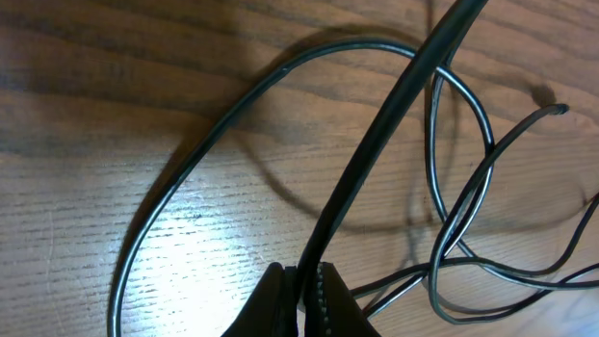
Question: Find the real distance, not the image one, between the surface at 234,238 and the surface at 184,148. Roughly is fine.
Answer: Around 5 centimetres

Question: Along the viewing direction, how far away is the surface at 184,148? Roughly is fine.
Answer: Around 12 centimetres

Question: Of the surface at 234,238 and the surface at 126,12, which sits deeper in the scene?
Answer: The surface at 234,238

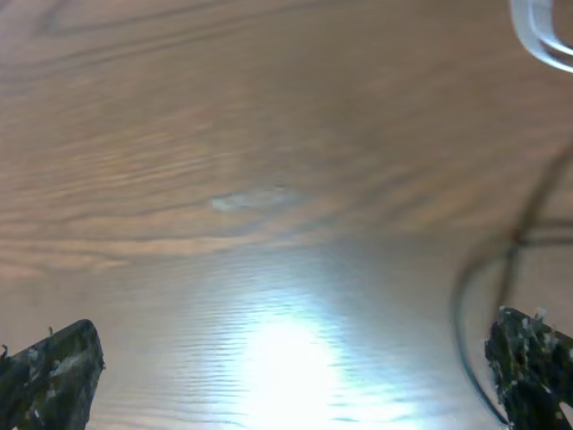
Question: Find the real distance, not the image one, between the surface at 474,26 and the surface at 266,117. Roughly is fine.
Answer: Around 17 centimetres

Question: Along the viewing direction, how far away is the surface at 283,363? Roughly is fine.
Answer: Around 36 centimetres

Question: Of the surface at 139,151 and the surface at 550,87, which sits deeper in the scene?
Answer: The surface at 139,151

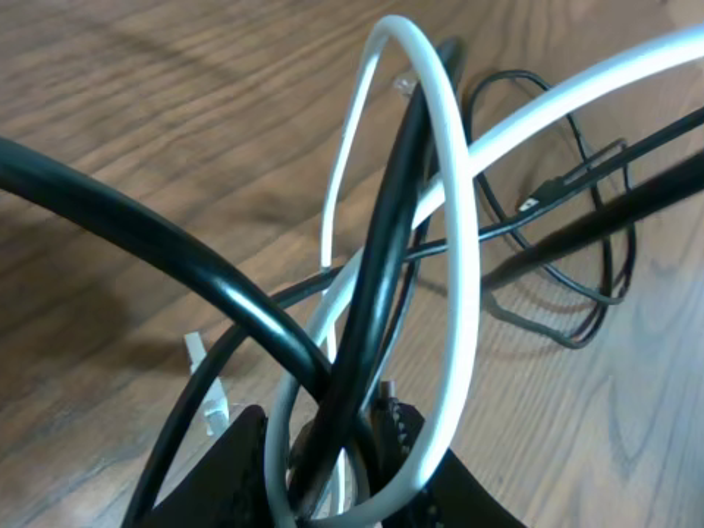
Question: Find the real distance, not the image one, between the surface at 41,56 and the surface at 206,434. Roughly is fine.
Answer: Around 14 centimetres

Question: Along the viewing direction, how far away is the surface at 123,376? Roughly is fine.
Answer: Around 15 centimetres

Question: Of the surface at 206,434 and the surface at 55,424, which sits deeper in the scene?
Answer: The surface at 206,434

